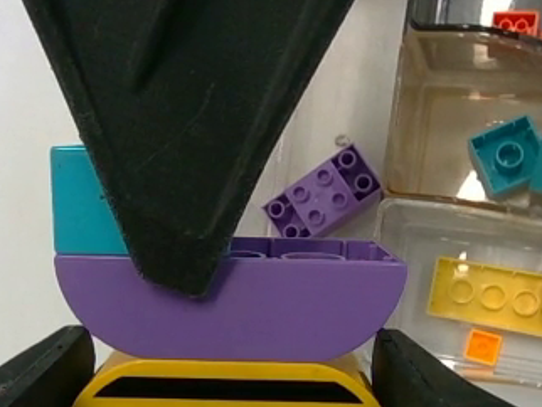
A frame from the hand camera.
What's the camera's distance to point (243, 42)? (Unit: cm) approximately 9.5 centimeters
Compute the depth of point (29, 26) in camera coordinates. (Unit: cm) approximately 46.9 centimeters
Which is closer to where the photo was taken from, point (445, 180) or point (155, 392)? point (155, 392)
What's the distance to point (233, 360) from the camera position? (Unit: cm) approximately 11.9 centimeters
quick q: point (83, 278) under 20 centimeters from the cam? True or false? true
